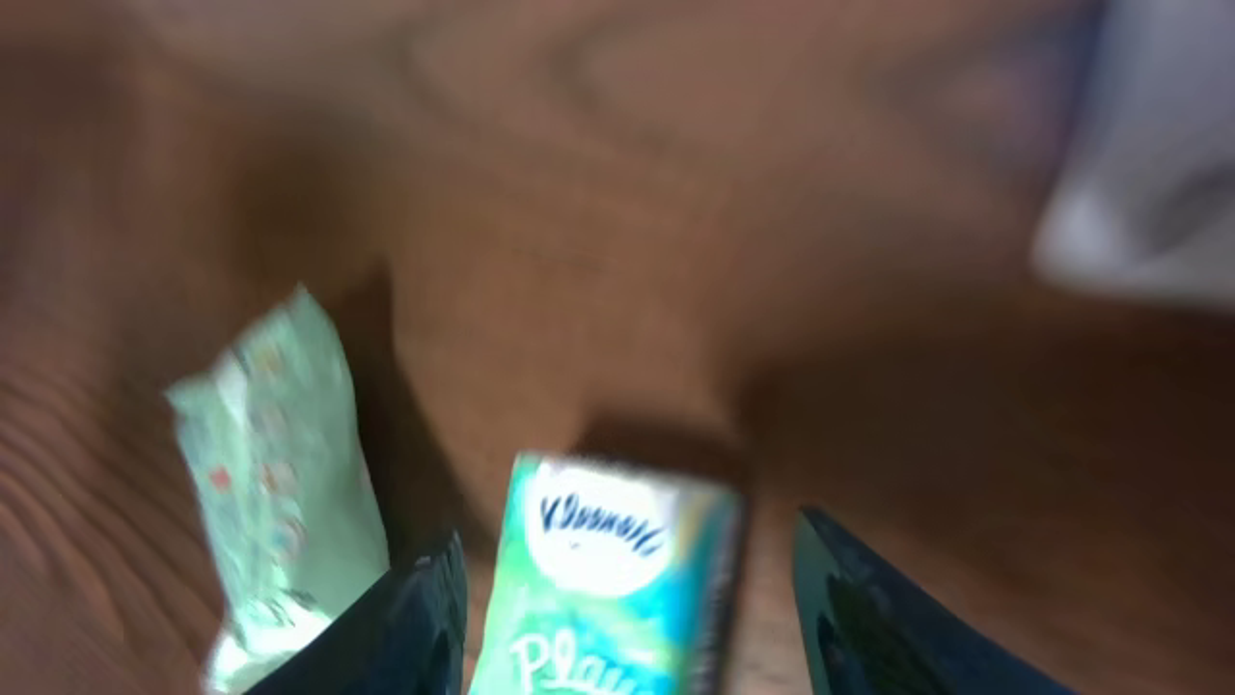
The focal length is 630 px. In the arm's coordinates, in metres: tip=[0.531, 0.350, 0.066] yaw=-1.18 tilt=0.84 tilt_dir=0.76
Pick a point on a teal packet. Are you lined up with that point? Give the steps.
Teal packet: at (620, 533)
Where the gripper would land, going straight down: (686, 572)
Error right in the image ≈ -0.014 m
Error up in the image ≈ 0.008 m
Image right, in the arm's axes = (cos(yaw), sin(yaw)) = (cos(-1.18), sin(-1.18)) = (0.381, -0.925)
Image up, in the arm's axes = (-sin(yaw), cos(yaw)) = (0.925, 0.381)
Move = error right × image right + error up × image up = -0.014 × (0.381, -0.925) + 0.008 × (0.925, 0.381) = (0.002, 0.016) m
New position = tip + move = (0.531, 0.350) + (0.002, 0.016) = (0.533, 0.366) m
Length of the move = √(0.002² + 0.016²) = 0.016 m
Lined up (within 0.02 m)? 0.016 < 0.02, so yes
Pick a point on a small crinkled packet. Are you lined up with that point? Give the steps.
Small crinkled packet: at (267, 437)
Where the gripper would land, going straight down: (686, 572)
Error right in the image ≈ -0.119 m
Error up in the image ≈ 0.035 m
Image right, in the arm's axes = (cos(yaw), sin(yaw)) = (cos(-1.18), sin(-1.18)) = (0.381, -0.925)
Image up, in the arm's axes = (-sin(yaw), cos(yaw)) = (0.925, 0.381)
Move = error right × image right + error up × image up = -0.119 × (0.381, -0.925) + 0.035 × (0.925, 0.381) = (-0.013, 0.123) m
New position = tip + move = (0.531, 0.350) + (-0.013, 0.123) = (0.518, 0.473) m
Length of the move = √((-0.013)² + 0.123²) = 0.124 m
Lined up (within 0.02 m)? 0.124 ≥ 0.02, so no
